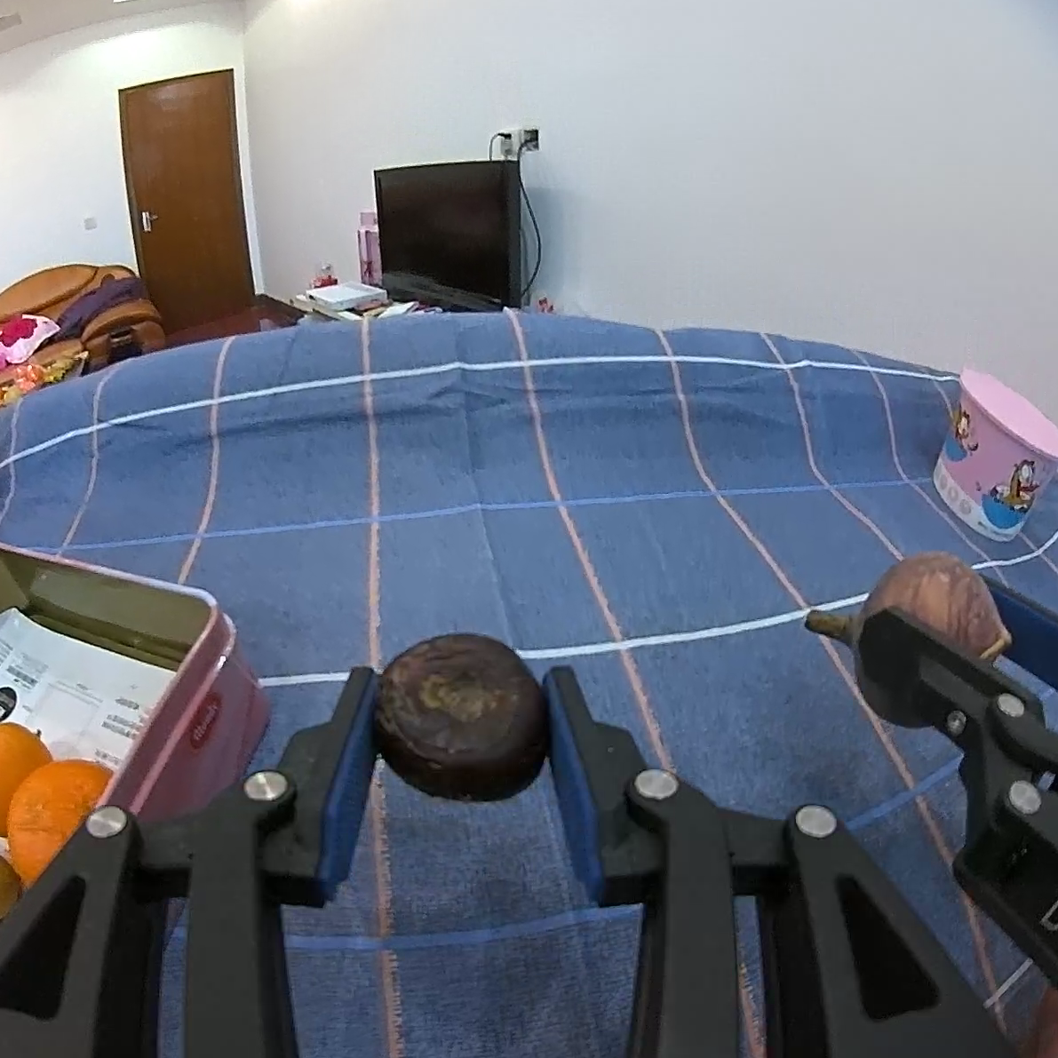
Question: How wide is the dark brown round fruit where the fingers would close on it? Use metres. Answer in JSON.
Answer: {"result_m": 0.03}

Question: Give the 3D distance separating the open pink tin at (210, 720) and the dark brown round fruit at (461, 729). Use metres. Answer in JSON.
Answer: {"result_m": 0.08}

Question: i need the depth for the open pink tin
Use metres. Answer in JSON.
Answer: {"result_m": 0.13}

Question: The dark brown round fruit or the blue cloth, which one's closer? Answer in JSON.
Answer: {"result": "dark brown round fruit"}

